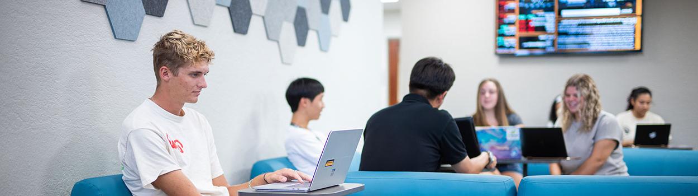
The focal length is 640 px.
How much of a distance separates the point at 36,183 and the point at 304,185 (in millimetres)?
879

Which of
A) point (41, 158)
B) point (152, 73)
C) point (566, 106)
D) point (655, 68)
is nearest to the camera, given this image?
point (41, 158)

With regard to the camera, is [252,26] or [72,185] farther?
[252,26]

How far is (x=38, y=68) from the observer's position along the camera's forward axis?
210 cm

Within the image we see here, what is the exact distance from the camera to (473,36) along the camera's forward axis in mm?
6113

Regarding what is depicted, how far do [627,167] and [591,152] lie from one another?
2.08 feet

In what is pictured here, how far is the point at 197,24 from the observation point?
2922mm

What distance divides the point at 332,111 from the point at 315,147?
1.00 metres

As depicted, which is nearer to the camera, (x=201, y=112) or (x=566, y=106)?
(x=201, y=112)

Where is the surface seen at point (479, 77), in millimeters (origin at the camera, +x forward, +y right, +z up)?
(6109, 1238, 199)

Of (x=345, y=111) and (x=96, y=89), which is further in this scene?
(x=345, y=111)

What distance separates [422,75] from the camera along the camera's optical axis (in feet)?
9.78

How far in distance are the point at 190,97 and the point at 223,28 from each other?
99 cm

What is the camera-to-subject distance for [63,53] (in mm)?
2180

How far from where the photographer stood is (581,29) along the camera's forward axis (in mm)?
5707

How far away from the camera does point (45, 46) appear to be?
83.5 inches

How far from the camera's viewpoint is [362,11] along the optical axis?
16.2 feet

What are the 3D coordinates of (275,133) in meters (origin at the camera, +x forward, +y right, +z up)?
(3.78, -0.43, -0.21)

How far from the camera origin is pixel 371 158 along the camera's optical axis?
2.96m

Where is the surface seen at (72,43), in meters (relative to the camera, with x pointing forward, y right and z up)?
(2.21, -0.95, 0.19)

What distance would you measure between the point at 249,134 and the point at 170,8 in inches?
38.0

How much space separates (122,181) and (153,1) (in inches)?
30.0

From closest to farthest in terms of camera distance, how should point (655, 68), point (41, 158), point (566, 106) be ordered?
point (41, 158) < point (566, 106) < point (655, 68)
